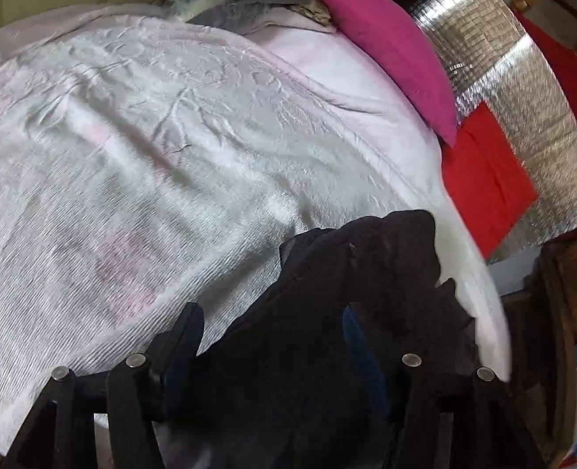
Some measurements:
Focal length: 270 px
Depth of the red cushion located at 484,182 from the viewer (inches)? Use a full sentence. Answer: In camera coordinates, the red cushion located at 484,182 has a depth of 26.2 inches.
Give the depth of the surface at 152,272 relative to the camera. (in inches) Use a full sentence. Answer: Relative to the camera, the surface at 152,272 sits at a depth of 6.1 inches.
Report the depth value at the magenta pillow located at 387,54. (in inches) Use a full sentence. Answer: The magenta pillow located at 387,54 appears at a camera distance of 15.5 inches.
